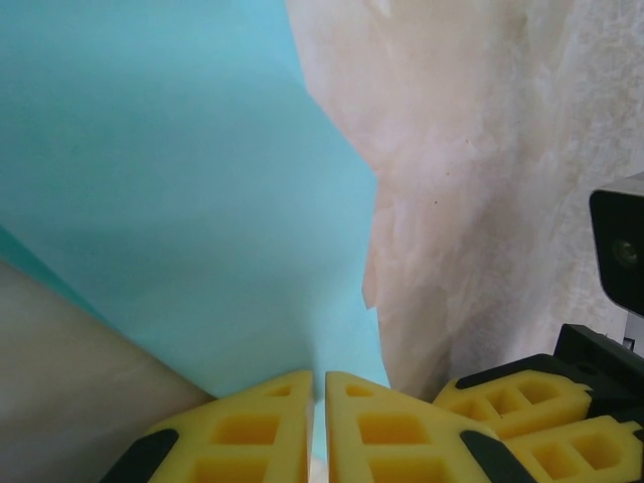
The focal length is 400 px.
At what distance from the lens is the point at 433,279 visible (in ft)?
0.43

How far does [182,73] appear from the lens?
0.209 feet

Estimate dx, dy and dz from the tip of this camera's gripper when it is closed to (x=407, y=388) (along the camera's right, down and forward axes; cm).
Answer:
(3.0, 1.4, 3.9)

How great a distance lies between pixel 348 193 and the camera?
0.10 m

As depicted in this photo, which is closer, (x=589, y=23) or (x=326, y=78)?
(x=326, y=78)

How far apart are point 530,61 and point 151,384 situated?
17.5 cm

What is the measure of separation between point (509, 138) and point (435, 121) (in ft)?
0.18

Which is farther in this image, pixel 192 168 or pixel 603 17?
pixel 603 17

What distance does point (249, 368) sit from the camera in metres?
0.08

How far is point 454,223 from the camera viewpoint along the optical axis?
0.14m

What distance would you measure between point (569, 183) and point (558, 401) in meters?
0.15

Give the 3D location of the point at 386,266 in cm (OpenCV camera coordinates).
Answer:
(2.0, 0.6, 11.2)

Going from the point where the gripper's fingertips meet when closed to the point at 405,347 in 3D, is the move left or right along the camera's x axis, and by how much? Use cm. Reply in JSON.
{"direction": "right", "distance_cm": 2.8}

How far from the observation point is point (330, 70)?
8.5 centimetres

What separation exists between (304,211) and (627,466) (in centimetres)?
9.0

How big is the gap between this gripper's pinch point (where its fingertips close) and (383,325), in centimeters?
3.1

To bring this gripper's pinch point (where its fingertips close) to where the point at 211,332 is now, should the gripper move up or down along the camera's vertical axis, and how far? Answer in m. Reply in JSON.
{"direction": "up", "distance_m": 0.018}

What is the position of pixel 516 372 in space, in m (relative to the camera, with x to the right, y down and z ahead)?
(0.065, 0.041, 0.126)

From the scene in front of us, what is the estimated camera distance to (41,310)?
5.6 cm

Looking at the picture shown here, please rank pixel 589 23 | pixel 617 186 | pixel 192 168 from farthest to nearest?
1. pixel 589 23
2. pixel 617 186
3. pixel 192 168

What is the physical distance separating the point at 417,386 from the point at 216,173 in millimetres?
105

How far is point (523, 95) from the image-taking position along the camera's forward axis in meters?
0.16

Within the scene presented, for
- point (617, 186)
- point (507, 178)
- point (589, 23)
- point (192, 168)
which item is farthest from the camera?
point (589, 23)

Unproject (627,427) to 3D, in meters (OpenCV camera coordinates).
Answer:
(0.076, 0.045, 0.096)

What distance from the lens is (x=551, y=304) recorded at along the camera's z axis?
239mm

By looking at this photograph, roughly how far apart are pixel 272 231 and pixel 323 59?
1.50 inches

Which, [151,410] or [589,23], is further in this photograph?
[589,23]
